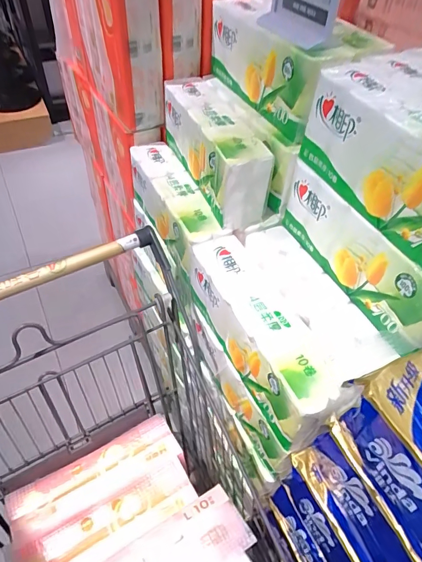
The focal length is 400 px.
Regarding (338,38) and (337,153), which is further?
(338,38)

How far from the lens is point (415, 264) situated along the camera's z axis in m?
0.509

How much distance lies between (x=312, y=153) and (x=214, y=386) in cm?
50.4

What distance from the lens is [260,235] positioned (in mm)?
752

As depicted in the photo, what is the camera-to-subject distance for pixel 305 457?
0.562 meters

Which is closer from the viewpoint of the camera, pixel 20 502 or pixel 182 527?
pixel 182 527

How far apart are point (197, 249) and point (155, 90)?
1.341 feet

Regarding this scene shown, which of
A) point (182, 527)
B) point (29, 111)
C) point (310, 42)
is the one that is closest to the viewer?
point (182, 527)

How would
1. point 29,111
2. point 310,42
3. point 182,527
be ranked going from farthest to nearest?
point 29,111 → point 310,42 → point 182,527

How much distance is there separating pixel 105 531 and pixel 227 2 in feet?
3.201

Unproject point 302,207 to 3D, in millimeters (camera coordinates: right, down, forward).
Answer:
(158, -128, 687)

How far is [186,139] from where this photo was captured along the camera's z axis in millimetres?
847

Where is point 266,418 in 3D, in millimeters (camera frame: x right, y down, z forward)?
(89, 219, 635)

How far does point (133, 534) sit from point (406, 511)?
1.339 ft

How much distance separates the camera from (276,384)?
0.576m

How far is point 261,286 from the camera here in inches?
26.04

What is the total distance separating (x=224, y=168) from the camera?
2.179 ft

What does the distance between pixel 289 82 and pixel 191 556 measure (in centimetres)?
73.0

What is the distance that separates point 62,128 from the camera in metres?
2.604

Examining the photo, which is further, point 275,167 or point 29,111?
point 29,111

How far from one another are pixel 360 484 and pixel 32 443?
512 mm

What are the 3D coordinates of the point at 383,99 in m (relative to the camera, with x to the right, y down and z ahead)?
(0.218, -0.229, 0.503)

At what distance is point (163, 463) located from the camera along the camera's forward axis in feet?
2.234
